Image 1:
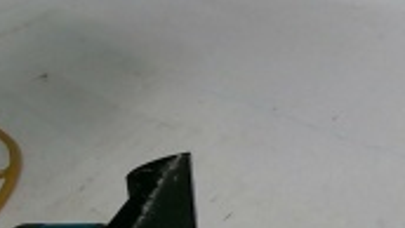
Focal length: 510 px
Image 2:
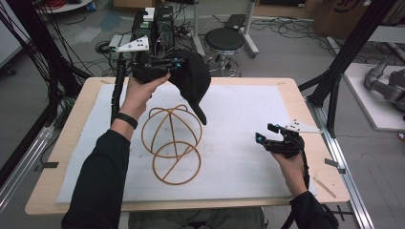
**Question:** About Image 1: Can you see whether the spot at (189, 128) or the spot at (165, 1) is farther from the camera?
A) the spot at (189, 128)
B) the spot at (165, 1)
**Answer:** B)

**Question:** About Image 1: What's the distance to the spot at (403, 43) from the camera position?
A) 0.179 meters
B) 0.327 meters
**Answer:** B)

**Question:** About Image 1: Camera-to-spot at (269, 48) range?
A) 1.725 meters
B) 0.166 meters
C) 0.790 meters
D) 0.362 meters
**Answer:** D)

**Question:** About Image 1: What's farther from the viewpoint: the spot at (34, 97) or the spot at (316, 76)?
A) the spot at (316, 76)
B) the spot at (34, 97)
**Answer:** B)

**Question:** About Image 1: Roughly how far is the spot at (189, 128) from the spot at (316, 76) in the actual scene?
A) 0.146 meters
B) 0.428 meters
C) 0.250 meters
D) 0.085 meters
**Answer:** D)

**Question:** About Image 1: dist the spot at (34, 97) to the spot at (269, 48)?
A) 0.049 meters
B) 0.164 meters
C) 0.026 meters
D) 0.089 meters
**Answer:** B)

